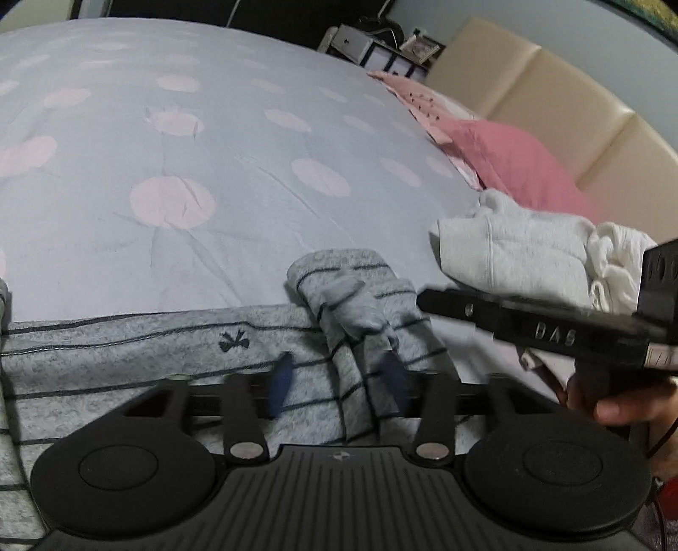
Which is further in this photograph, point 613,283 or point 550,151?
point 550,151

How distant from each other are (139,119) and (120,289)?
229 millimetres

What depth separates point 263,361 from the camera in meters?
0.15

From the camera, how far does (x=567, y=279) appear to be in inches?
10.53

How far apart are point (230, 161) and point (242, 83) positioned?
0.876 ft

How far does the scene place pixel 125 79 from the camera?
299 mm

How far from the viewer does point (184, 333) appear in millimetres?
142

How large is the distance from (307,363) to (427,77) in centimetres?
153.5

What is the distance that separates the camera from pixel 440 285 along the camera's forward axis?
0.31m

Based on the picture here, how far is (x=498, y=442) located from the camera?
5.6cm

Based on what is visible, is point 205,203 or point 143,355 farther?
point 205,203

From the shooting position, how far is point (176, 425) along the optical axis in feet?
0.20

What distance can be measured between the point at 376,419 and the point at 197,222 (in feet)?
0.59

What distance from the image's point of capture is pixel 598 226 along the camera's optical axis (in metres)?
0.28

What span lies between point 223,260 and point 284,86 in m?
0.46

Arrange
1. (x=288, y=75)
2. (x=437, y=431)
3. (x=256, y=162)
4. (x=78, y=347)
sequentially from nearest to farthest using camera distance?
(x=437, y=431) < (x=78, y=347) < (x=256, y=162) < (x=288, y=75)

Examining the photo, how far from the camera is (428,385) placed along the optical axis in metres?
0.09

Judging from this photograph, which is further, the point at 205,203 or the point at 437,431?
the point at 205,203

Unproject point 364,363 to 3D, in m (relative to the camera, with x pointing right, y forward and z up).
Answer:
(0.012, 0.155, -0.041)

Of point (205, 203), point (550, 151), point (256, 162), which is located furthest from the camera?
point (550, 151)

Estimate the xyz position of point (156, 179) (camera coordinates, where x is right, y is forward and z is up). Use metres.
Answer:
(-0.153, 0.221, 0.085)

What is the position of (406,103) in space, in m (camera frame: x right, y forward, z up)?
(0.201, 0.859, 0.553)

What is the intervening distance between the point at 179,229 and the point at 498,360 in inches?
11.96
